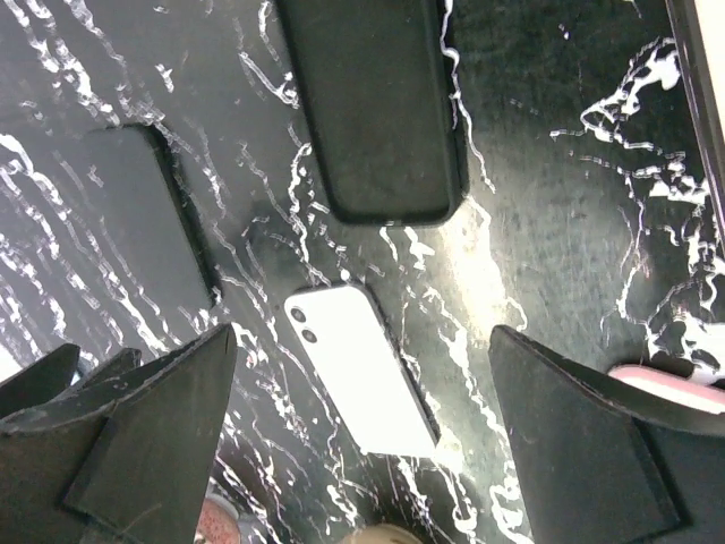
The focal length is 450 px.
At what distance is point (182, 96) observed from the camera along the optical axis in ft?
0.888

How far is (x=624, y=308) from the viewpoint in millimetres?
214

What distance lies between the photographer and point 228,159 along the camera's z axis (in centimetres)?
28.0

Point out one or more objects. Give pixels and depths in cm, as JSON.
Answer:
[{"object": "white phone", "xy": [363, 370], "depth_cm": 30.9}, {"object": "black phone case", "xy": [373, 103], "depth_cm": 21.9}]

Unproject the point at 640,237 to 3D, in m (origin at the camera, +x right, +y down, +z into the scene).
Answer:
(0.121, -0.017, 0.195)

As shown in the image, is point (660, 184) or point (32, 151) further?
point (32, 151)

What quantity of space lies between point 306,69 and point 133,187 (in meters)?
0.187

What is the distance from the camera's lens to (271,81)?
0.781 ft

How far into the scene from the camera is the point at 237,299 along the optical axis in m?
0.346

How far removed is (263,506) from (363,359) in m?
0.331

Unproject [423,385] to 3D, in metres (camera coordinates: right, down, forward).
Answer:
(0.038, 0.074, 0.302)

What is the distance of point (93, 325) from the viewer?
0.485m

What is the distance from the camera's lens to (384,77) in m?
0.210

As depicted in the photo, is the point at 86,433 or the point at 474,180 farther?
the point at 474,180

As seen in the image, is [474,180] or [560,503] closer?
[560,503]

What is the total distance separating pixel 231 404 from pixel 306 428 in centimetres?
8.9

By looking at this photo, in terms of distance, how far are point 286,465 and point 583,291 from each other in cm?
34.8

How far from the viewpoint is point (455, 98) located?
0.201m
